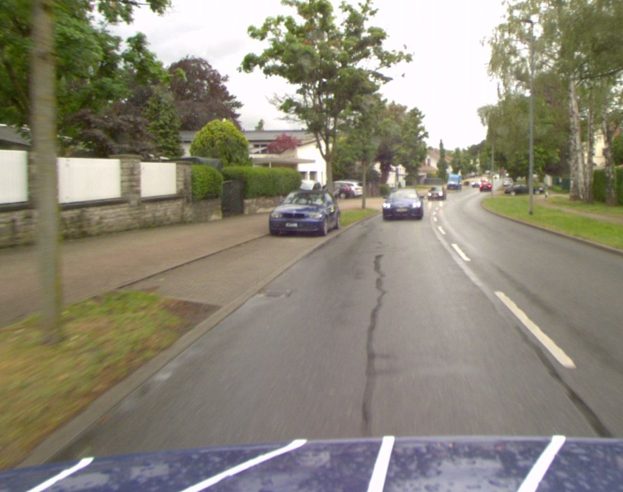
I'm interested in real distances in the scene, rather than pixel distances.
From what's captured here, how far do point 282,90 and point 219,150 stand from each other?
1143cm

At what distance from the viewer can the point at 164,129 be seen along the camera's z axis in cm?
3930

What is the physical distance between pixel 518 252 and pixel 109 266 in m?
8.73

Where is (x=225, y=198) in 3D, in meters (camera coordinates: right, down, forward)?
(-3.45, -2.11, 22.22)

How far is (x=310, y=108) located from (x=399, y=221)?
24.2 ft

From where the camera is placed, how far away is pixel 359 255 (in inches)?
477

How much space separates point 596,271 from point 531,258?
5.91 ft

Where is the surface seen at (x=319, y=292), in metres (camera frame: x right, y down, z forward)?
(0.20, 0.71, 8.17)

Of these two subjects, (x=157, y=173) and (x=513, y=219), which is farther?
(x=513, y=219)

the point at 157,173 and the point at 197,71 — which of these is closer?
the point at 157,173

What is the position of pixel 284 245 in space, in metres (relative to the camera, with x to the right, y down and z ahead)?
(-0.59, -0.05, 14.02)

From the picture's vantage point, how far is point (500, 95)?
125ft

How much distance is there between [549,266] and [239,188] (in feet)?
55.7

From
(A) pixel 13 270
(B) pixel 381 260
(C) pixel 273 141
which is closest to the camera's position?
(A) pixel 13 270

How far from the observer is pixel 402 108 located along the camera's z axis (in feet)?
204

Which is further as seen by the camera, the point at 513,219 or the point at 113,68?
the point at 513,219

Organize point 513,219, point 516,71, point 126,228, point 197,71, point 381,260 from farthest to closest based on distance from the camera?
1. point 197,71
2. point 516,71
3. point 513,219
4. point 126,228
5. point 381,260

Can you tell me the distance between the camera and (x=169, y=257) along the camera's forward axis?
37.3 feet

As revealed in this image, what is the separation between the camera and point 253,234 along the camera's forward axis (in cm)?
1636

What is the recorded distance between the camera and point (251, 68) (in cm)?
1973

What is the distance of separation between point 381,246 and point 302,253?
2.50m

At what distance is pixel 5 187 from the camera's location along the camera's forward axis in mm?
11040

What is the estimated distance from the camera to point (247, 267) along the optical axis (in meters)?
10.6
